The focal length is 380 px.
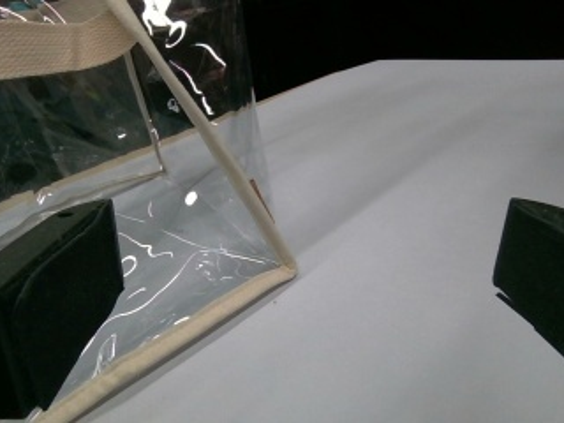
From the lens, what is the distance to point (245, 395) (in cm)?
16.5

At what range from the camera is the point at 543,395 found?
0.473 ft

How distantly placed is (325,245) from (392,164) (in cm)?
12.6

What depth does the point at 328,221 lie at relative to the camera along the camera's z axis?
0.899ft

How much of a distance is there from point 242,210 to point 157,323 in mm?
119

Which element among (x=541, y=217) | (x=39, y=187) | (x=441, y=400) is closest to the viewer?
(x=541, y=217)

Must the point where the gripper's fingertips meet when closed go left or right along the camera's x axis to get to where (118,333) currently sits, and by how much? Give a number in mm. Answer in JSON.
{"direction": "left", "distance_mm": 99}

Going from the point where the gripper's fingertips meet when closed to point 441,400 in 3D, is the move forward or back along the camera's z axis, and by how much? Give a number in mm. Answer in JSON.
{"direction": "forward", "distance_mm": 37}

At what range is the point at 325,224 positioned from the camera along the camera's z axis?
0.887 ft

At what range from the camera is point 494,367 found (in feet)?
0.52

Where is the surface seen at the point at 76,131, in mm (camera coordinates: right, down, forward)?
(-194, -76, 360)

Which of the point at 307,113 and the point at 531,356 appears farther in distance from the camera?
the point at 307,113

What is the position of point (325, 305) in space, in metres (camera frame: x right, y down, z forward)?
(0.023, 0.050, 0.203)

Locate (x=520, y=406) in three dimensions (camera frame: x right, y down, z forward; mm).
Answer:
(90, 73, 142)

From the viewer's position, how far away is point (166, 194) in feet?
1.17

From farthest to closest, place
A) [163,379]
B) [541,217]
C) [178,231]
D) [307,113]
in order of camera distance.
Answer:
[307,113], [178,231], [163,379], [541,217]

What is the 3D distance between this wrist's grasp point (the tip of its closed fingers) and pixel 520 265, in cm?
5.2

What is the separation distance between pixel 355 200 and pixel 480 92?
28.5 cm

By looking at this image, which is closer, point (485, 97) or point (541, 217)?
point (541, 217)

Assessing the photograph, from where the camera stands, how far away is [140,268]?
10.25 inches

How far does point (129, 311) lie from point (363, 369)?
0.453ft

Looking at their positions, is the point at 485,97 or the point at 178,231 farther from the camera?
the point at 485,97

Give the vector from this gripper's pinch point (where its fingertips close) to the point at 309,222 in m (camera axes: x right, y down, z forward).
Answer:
(0.010, 0.006, 0.163)

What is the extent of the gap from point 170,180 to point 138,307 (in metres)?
0.18

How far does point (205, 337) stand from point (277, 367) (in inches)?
1.76

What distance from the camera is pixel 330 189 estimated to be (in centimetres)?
31.3

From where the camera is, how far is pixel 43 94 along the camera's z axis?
0.33 metres
